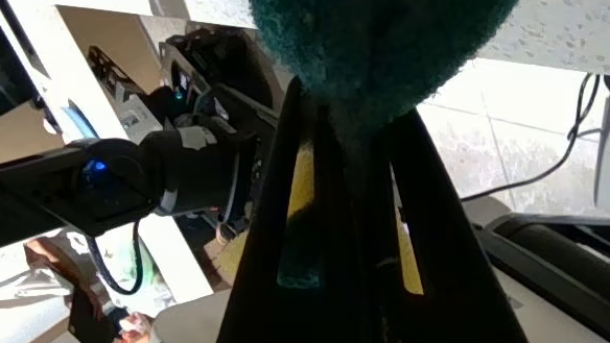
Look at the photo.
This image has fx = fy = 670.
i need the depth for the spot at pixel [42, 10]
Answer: 122 centimetres
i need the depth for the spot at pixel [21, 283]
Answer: 297 centimetres
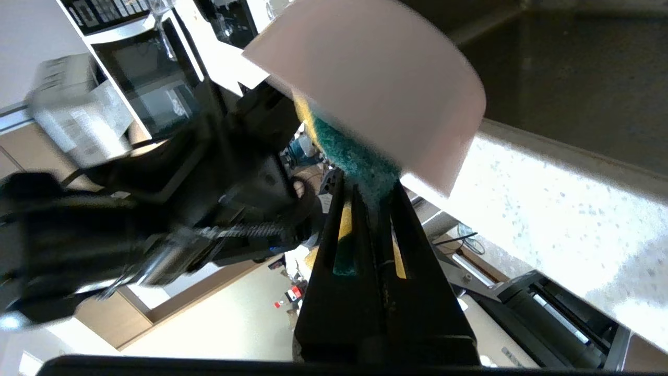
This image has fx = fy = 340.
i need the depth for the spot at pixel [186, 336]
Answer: 342 centimetres
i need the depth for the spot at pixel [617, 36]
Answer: 28 centimetres
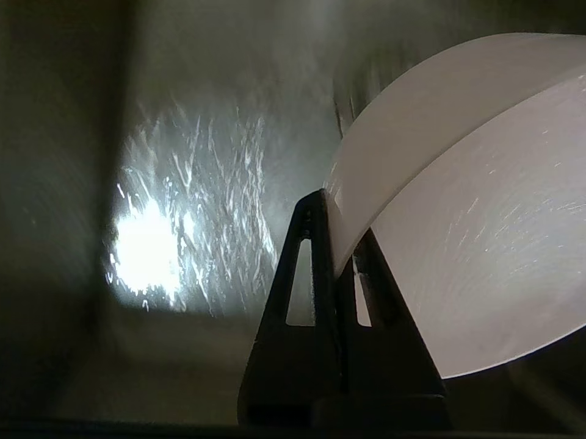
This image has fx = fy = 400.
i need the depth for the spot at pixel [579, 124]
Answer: 13 centimetres
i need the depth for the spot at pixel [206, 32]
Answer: 34 centimetres
